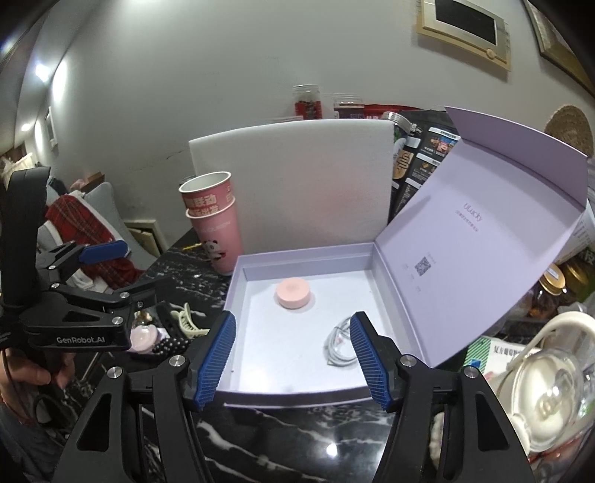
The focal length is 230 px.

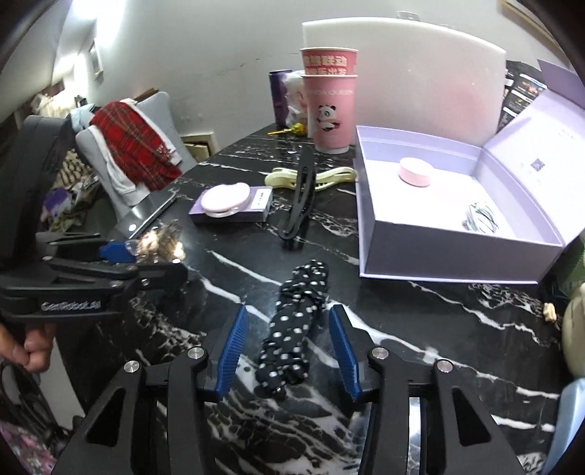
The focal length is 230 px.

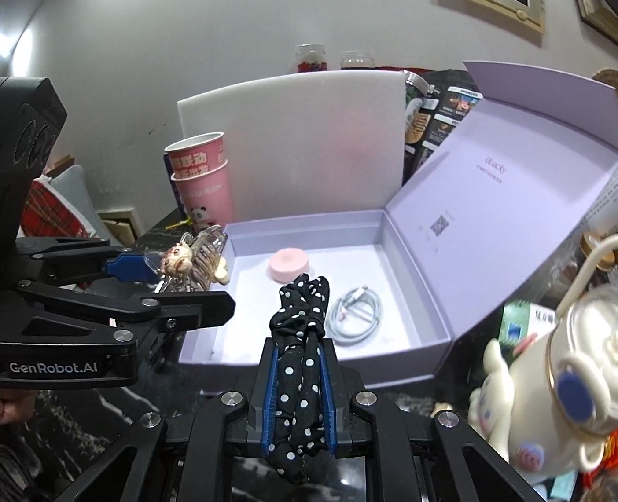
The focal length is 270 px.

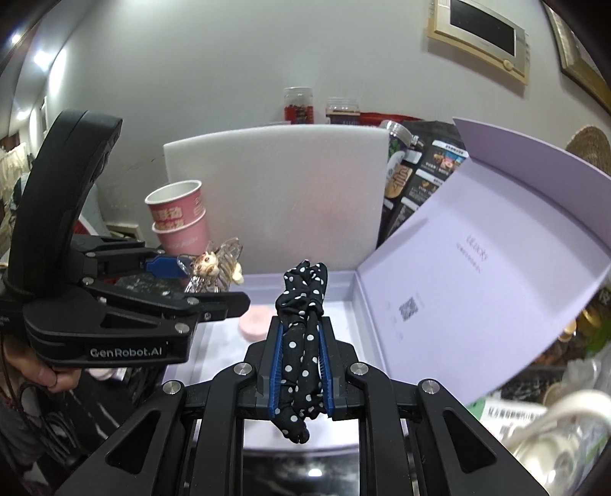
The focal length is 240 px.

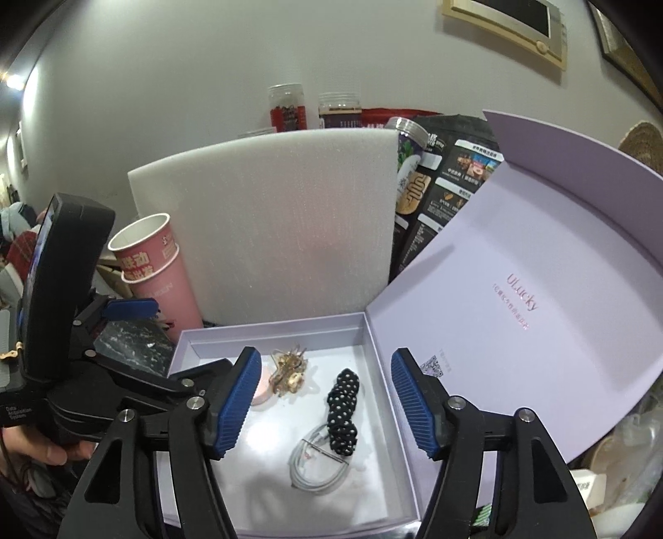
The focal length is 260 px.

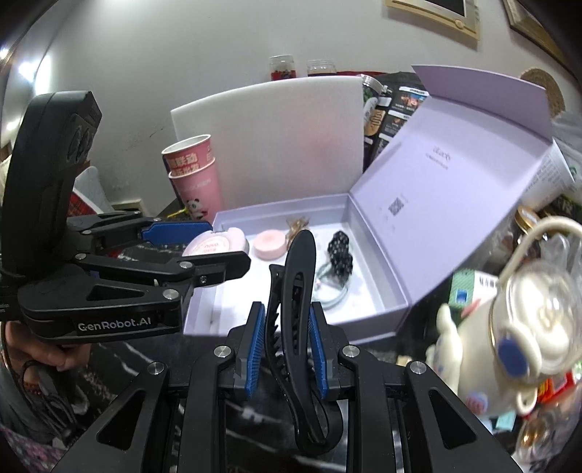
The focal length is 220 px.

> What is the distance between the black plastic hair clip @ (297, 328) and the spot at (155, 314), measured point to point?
6.6 centimeters
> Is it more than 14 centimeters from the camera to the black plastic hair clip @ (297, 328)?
no
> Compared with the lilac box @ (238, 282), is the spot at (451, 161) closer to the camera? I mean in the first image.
yes
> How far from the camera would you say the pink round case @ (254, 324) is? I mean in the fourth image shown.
29.1 centimeters
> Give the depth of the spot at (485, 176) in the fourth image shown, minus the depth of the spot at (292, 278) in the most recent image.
7.6 centimeters
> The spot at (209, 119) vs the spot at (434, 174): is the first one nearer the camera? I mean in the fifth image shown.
no
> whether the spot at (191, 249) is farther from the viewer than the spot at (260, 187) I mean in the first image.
yes
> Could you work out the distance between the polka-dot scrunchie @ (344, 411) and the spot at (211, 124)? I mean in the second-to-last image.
53.9 centimeters
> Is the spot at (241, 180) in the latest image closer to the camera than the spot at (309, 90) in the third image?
no
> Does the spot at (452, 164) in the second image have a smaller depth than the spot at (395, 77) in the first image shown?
yes
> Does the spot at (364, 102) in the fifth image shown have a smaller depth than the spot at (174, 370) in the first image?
no
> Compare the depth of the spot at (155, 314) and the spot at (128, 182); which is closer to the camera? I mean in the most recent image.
the spot at (155, 314)
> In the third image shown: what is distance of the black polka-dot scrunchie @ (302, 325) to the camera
11.3 centimeters
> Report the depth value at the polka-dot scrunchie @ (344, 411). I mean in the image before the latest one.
21.4 centimeters
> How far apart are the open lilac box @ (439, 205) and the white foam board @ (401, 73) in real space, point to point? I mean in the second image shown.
21.5 centimeters
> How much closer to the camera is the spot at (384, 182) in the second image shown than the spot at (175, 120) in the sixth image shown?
7.7 centimeters
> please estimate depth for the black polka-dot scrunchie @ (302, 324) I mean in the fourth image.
10.9 centimeters
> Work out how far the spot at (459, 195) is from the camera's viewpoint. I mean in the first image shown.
21.9 centimeters
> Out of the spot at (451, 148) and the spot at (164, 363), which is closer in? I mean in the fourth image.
the spot at (164, 363)
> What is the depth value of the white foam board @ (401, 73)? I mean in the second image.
23.2 centimeters
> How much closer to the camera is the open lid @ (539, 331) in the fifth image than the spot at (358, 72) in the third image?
15.4 centimeters
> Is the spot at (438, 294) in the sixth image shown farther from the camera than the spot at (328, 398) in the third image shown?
yes
